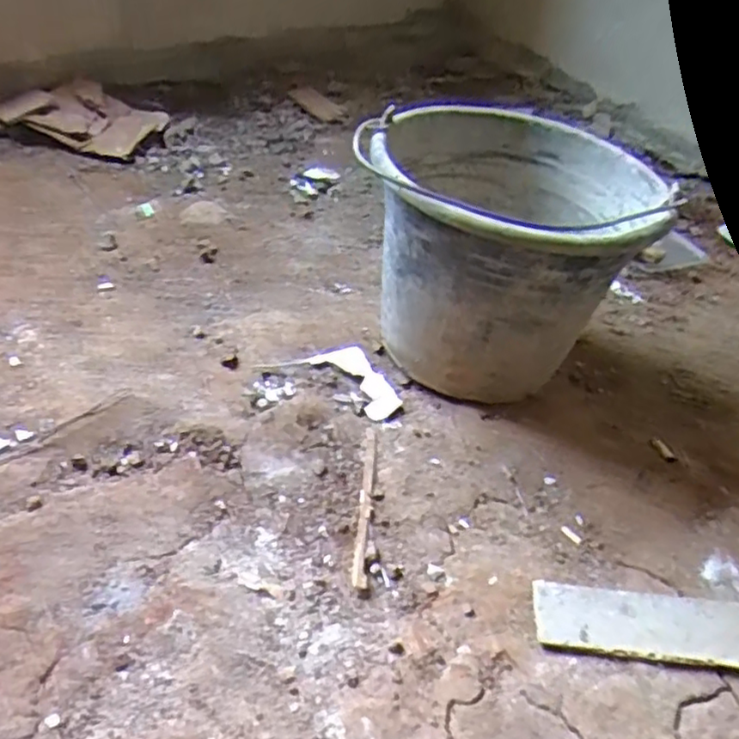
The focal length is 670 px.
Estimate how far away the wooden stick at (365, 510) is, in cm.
69.8
